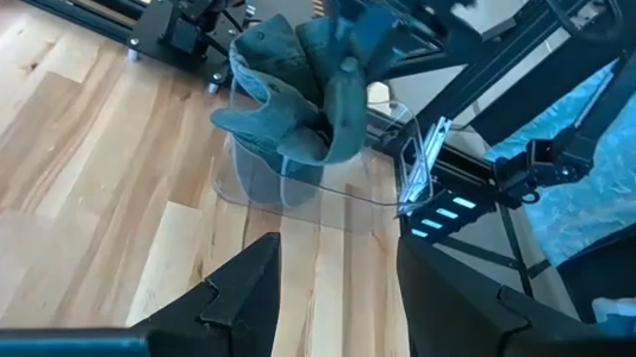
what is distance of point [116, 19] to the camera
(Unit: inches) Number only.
19.6
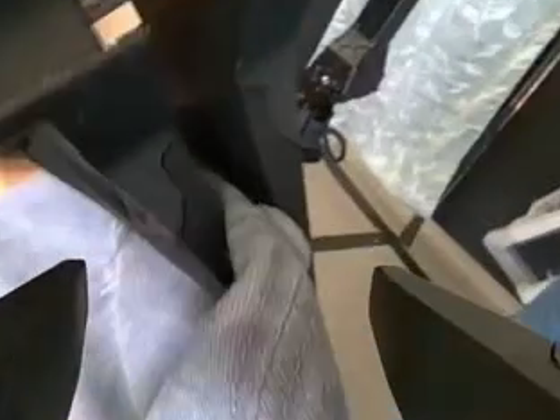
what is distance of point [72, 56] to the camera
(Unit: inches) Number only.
3.5
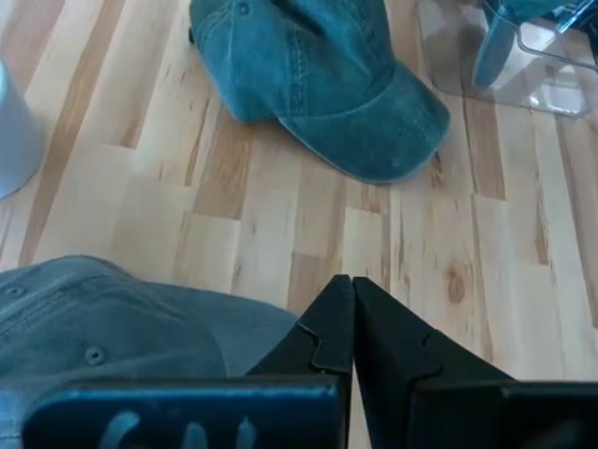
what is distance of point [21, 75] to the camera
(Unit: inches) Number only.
12.9
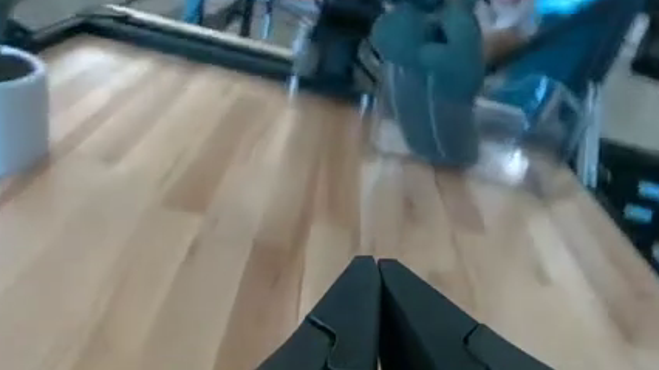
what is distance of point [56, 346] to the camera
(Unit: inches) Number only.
10.6
